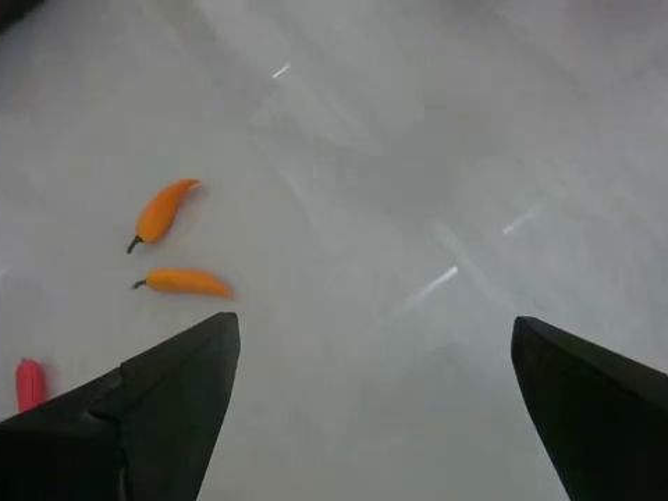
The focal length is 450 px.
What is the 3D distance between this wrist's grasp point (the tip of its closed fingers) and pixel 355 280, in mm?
155

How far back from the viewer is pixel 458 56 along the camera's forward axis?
283mm

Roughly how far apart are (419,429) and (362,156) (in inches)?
6.36

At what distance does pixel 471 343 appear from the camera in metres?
0.240

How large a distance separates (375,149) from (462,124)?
0.055m

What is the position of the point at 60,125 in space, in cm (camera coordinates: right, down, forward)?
(-21.2, -9.6, 34.9)

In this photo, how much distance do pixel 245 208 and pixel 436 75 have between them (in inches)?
5.79

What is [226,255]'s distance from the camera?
287mm

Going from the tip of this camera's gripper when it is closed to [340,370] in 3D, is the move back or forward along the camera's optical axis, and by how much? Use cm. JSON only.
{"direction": "forward", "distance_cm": 14.4}

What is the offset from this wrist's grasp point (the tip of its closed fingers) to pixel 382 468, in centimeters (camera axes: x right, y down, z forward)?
(1.3, 9.5, 12.6)

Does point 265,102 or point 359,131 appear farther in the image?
point 265,102

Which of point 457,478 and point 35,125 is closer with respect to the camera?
point 457,478

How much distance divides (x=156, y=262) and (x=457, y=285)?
19.2cm

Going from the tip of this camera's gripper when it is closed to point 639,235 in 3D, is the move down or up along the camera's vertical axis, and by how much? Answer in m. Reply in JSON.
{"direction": "up", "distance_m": 0.027}

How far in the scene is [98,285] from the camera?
0.304 metres

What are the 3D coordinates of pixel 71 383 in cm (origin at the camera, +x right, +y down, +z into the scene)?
(-17.0, 8.6, 29.1)

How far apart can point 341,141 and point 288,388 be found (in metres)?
0.155

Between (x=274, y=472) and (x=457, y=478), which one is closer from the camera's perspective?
(x=457, y=478)

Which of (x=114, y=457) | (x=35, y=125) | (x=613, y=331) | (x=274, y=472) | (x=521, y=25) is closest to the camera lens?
(x=114, y=457)

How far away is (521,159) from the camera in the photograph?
25.8 cm

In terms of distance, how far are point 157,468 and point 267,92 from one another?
0.281m

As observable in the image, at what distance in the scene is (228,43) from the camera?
33.0 centimetres

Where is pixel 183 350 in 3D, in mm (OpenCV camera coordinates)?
(-27, 18, 82)

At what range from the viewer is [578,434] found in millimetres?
82

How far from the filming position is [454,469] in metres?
0.227

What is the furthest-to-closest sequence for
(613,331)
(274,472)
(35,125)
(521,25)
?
1. (35,125)
2. (521,25)
3. (274,472)
4. (613,331)

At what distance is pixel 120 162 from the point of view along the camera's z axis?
326 millimetres
